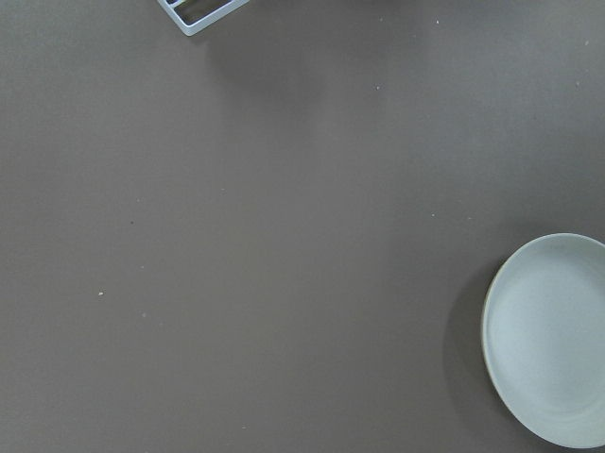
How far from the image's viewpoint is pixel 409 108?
17.50 inches

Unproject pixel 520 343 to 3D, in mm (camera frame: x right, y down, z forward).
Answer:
(211, 112, 427)

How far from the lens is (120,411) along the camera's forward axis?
1.117 feet

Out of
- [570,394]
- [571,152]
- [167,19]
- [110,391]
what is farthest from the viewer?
[571,152]

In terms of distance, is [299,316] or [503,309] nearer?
[299,316]

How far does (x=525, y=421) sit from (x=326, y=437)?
186 millimetres

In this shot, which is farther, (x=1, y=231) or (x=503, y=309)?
(x=503, y=309)

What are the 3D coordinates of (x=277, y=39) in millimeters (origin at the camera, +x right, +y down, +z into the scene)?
(-25, -184, 424)

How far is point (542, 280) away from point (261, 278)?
0.939ft

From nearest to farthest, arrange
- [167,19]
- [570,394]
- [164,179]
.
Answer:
[164,179]
[167,19]
[570,394]

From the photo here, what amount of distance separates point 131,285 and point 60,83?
18.2cm

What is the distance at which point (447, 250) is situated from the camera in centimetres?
42.8

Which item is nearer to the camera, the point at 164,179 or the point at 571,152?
the point at 164,179

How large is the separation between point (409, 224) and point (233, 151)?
18.0 centimetres

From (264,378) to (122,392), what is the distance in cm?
11.2

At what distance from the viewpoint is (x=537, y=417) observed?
0.42m

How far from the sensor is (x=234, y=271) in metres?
0.38

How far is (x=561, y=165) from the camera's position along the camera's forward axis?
0.48 metres

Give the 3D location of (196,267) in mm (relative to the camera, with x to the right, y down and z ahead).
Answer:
(-90, 33, 371)

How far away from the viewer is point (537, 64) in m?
0.49

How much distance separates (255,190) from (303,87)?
11.4cm

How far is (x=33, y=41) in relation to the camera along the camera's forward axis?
372 mm

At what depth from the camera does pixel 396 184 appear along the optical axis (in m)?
0.43
